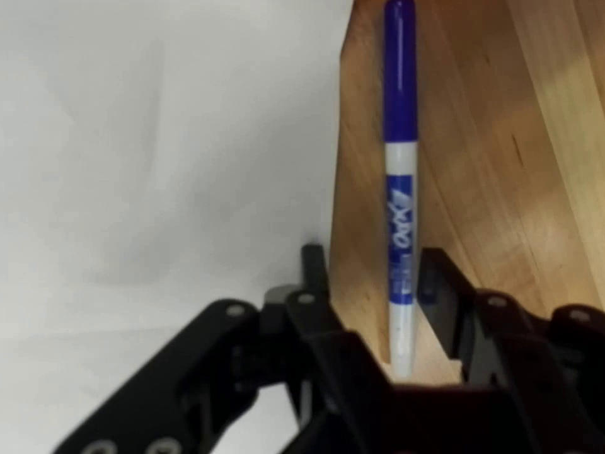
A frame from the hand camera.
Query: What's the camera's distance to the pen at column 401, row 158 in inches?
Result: About 6.5 inches
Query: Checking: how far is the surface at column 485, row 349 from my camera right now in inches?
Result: About 4.3 inches
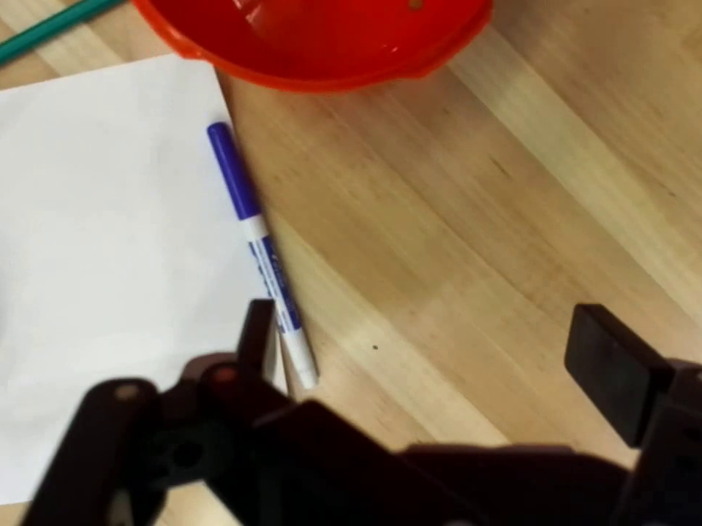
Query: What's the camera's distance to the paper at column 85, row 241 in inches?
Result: About 10.6 inches
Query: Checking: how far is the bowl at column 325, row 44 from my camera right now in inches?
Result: About 9.9 inches
